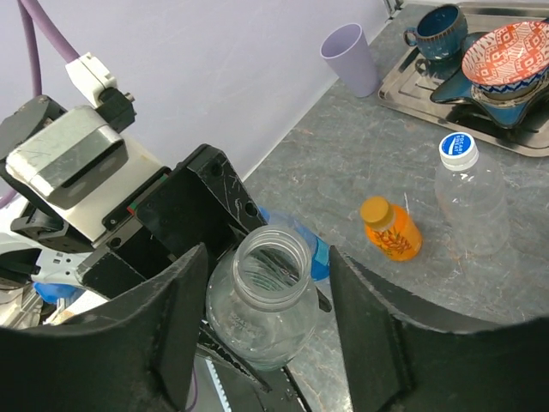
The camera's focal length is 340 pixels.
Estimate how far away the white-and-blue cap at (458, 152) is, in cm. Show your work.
True span: about 3.7 cm
Edges: (452, 133), (464, 170)
Span in pixels = sqrt((464 - 452)^2 + (170 - 133)^2) = 39 px
Depth = focal length * true span / span in pixels = 340 * 3.7 / 39 = 32.3 cm
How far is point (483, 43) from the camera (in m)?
0.521
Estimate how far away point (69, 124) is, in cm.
14.5
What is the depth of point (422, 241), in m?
0.494
